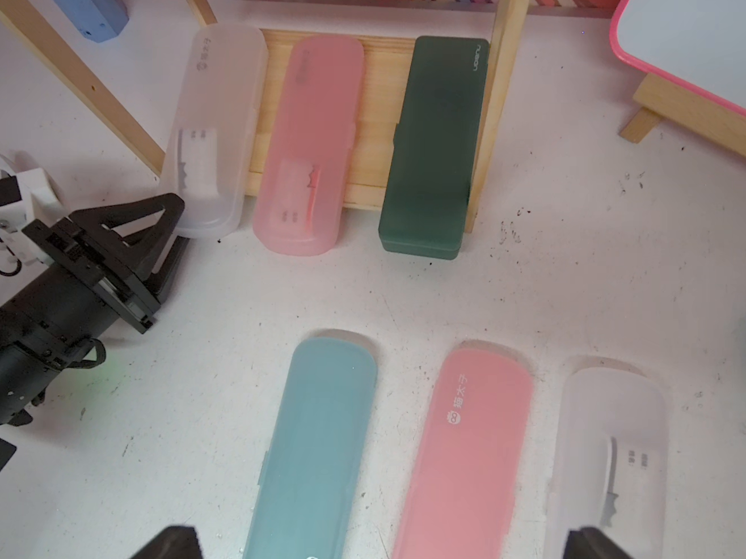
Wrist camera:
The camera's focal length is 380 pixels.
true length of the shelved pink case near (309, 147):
22 centimeters.
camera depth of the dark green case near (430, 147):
33 centimeters.
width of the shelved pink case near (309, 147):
8 centimeters.
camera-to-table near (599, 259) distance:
34 centimeters.
